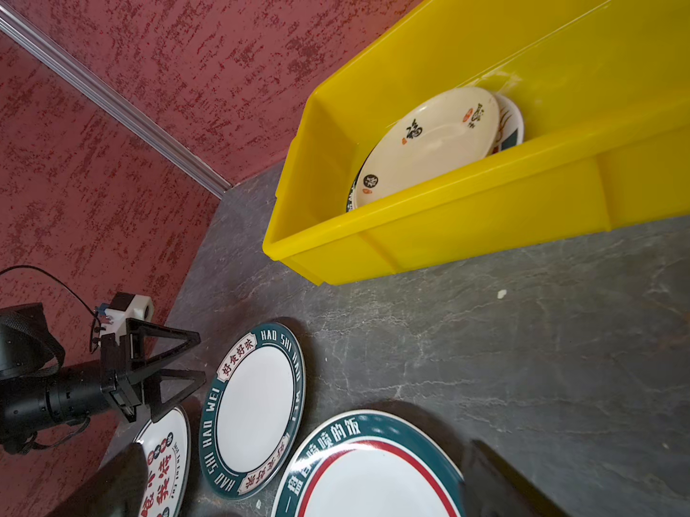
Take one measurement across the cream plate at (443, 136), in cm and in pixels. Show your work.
Actual size ≈ 14.3 cm
Opposite edges: (363, 165), (499, 111)
Apparent size = √((499 − 363)² + (165 − 111)²) = 146 px
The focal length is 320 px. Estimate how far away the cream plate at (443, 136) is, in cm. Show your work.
Depth = focal length × actual size ÷ apparent size = 320 × 14.3 ÷ 146 = 31.3 cm
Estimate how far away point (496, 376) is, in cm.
22.4
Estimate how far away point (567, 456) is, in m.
0.182
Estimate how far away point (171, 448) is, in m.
0.467
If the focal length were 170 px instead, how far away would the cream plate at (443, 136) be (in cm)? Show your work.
Depth = focal length × actual size ÷ apparent size = 170 × 14.3 ÷ 146 = 16.7 cm
